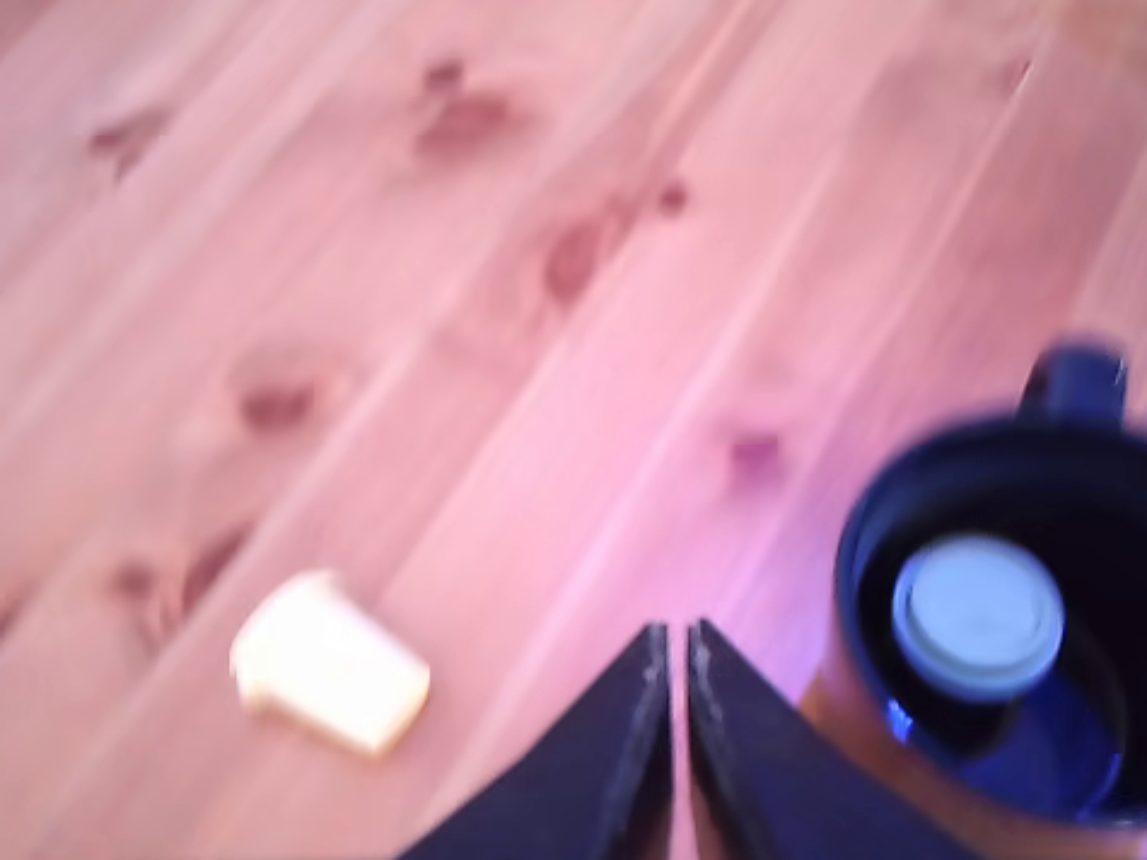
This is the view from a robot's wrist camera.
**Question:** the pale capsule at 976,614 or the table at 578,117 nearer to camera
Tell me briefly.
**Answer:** The pale capsule, I think.

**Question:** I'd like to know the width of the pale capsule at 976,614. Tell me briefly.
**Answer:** About 1.4 in, judging by the image.

